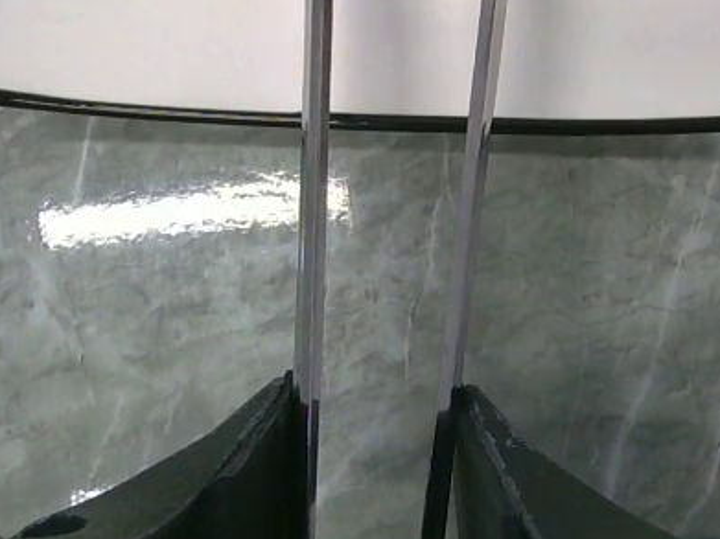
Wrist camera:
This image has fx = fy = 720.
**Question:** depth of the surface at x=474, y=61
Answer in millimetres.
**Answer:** It's roughly 196 mm from the lens.

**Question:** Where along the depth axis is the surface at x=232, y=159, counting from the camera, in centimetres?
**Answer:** It's roughly 21.3 cm from the lens.

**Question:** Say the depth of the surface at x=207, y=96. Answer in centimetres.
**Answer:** Close to 19.6 cm.

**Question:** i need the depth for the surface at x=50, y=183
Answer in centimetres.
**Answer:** Close to 21.5 cm.

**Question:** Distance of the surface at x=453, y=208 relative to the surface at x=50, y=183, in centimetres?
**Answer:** They're about 11.7 cm apart.

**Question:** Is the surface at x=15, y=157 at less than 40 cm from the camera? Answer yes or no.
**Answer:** yes

